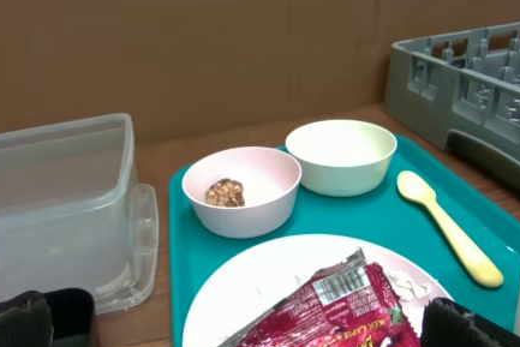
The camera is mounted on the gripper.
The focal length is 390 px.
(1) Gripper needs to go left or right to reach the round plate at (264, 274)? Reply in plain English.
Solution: To center on the round plate, the arm must translate right.
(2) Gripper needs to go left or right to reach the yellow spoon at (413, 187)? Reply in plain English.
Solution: To center on the yellow spoon, the arm must translate right.
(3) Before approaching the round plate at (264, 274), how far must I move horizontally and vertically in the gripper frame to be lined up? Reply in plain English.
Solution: To line the gripper up with the round plate at (264, 274) in its own frame, it should move 2.2 centimeters to the right and 13.4 centimeters down.
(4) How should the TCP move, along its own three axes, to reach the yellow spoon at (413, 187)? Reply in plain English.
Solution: The hand-frame displacement from the fingertips to the yellow spoon at (413, 187) is 17.8 centimeters to the right, 11.3 centimeters down and 27.8 centimeters forward.
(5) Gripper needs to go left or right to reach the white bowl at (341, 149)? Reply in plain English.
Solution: To center on the white bowl at (341, 149), the arm must translate right.
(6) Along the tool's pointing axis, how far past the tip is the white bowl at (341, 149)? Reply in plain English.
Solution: The forward offset of the white bowl at (341, 149) from the gripper's fingertips along the gripper's pointing direction is 37.0 centimeters.
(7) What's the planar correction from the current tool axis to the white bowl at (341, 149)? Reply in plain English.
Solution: To center the white bowl at (341, 149) on the tool axis, the gripper moves 12.6 centimeters to the right and 10.9 centimeters down.
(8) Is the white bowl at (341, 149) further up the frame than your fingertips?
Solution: Yes.
